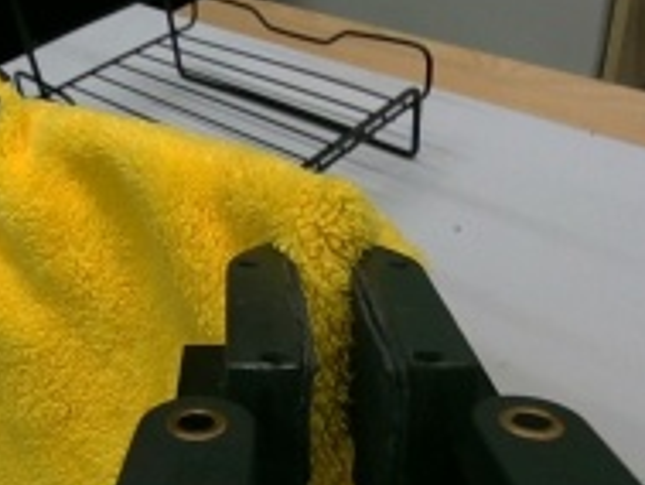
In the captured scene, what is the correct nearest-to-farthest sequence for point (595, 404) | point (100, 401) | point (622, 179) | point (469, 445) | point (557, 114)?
1. point (469, 445)
2. point (100, 401)
3. point (595, 404)
4. point (622, 179)
5. point (557, 114)

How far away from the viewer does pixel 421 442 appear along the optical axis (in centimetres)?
7.6

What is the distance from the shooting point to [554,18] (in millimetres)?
1494

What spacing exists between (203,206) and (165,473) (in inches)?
2.72

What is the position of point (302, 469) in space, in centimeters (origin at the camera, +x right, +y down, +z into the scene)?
(-0.2, 2.4, 7.8)

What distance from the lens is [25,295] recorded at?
153mm

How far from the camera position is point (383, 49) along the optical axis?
56.6 centimetres

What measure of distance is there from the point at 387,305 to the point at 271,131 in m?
0.374

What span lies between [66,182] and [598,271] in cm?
25.3

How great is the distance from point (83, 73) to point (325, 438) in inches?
19.79

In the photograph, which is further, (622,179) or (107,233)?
(622,179)

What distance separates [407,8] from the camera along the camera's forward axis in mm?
1696

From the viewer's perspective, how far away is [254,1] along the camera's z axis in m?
0.663

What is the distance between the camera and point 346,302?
100mm

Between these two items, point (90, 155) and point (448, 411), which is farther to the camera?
point (90, 155)

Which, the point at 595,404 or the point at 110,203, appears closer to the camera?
the point at 110,203

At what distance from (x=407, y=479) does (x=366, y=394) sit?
13 millimetres

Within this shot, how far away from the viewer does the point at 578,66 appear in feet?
4.968

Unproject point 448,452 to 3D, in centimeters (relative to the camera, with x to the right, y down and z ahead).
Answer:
(1.3, 2.1, 7.6)

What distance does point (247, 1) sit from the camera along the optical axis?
0.667 meters

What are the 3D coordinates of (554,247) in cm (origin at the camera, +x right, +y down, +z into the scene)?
(10.5, 0.3, 35.2)

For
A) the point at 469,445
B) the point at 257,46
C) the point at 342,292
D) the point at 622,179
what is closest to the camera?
the point at 469,445
